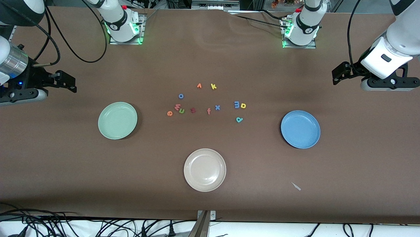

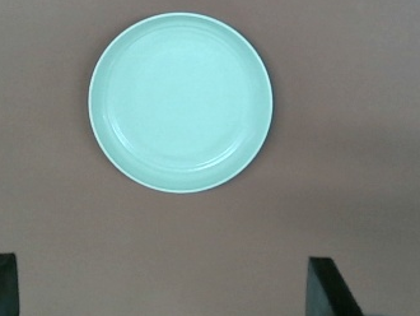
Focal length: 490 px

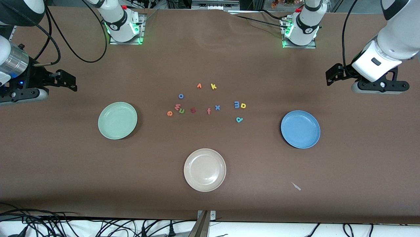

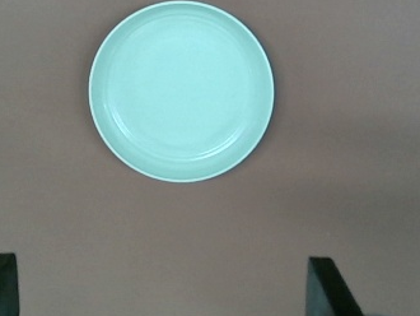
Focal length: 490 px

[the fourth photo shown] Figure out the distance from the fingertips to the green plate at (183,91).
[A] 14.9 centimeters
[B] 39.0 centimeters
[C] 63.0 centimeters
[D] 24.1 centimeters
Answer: [B] 39.0 centimeters
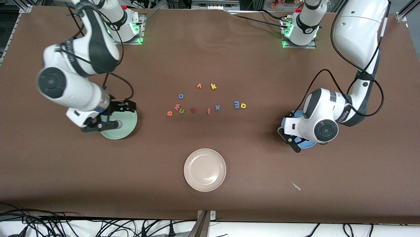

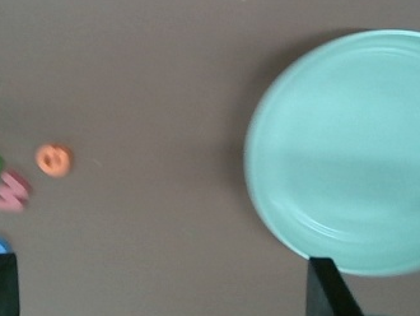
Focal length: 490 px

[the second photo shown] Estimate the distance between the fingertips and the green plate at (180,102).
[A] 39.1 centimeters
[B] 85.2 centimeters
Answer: [A] 39.1 centimeters
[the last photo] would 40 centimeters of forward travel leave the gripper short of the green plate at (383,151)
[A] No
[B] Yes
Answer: [A] No
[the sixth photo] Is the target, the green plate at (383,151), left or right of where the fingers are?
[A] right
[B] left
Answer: [A] right
